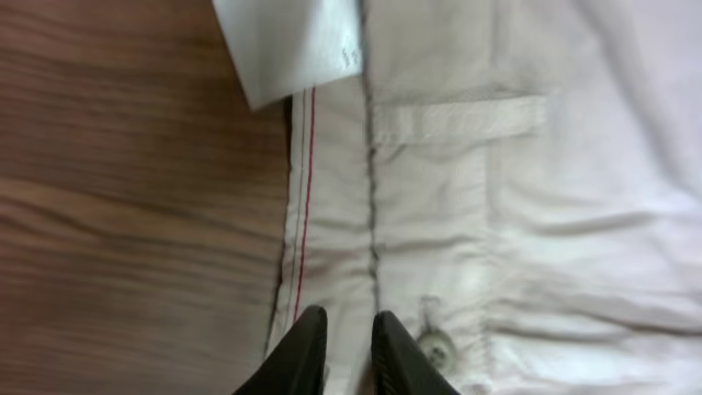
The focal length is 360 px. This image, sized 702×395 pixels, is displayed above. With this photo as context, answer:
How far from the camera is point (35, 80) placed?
0.10m

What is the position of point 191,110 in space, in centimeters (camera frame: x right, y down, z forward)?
(-5.1, -2.8, 11.3)

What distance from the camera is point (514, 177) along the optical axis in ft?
0.42

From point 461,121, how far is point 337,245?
0.06 m

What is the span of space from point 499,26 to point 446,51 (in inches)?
0.74

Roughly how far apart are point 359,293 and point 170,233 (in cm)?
7.1

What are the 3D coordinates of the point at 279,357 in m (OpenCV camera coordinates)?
(-0.013, 0.029, 0.065)

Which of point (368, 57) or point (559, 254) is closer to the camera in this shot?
point (368, 57)

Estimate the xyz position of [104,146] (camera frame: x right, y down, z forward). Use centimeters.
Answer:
(-7.9, -1.7, 11.2)

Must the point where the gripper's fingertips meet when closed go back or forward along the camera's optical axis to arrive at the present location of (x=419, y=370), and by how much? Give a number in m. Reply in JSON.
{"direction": "back", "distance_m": 0.034}

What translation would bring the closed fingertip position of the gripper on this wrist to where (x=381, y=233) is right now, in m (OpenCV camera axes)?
(0.011, -0.021, 0.035)

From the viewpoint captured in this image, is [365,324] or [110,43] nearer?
[110,43]

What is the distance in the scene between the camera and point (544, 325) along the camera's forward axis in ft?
0.46

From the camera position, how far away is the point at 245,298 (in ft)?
0.44

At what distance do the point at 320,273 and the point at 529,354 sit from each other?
0.09 m

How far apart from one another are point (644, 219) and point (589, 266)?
0.088 feet

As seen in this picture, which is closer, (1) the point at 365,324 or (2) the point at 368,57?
(2) the point at 368,57

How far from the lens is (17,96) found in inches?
4.14

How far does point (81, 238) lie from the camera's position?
119mm

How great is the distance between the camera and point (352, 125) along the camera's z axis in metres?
0.12

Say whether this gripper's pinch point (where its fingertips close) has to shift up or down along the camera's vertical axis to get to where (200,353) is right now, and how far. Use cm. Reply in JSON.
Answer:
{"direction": "down", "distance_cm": 2.6}

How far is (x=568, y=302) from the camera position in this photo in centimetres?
14.0

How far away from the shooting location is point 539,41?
0.389 ft

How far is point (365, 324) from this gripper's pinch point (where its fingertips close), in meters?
0.04

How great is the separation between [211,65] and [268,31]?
0.068ft
